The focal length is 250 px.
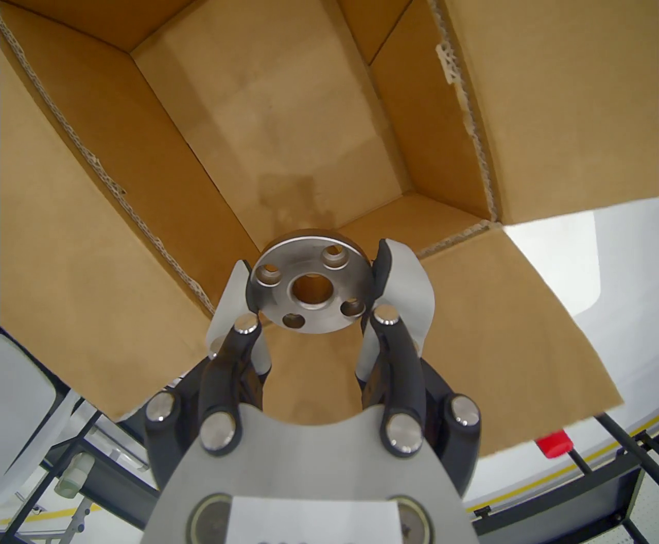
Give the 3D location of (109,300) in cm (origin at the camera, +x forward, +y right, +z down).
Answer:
(17.7, -15.5, 2.6)

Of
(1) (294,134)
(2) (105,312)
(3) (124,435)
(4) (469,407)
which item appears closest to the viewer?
(4) (469,407)

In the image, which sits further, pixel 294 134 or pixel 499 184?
pixel 294 134

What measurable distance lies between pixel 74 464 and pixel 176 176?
1.303 metres

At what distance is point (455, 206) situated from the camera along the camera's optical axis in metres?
0.210

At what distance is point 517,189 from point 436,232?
0.196 ft

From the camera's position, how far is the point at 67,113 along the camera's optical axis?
0.150 m

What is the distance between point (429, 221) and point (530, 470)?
2726 millimetres

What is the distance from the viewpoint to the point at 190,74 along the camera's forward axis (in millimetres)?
258

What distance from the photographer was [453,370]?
142 millimetres

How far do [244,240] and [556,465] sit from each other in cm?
294.5

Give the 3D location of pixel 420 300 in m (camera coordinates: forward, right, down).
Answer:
(0.092, 0.038, 0.014)

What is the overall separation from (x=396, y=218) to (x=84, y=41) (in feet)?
1.085

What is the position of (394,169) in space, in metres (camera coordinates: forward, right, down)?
(0.297, 0.091, -0.116)

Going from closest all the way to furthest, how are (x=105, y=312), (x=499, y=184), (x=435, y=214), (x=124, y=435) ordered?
(x=499, y=184), (x=105, y=312), (x=435, y=214), (x=124, y=435)

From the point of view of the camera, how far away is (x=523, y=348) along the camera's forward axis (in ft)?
0.435

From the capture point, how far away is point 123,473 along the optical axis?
94.6cm

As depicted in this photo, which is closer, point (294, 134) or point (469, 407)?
point (469, 407)

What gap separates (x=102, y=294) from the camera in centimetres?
17.4

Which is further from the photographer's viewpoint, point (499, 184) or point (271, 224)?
point (271, 224)

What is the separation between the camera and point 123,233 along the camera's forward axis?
0.170 m

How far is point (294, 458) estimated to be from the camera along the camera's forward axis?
5.4 cm

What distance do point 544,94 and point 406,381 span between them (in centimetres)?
15.9
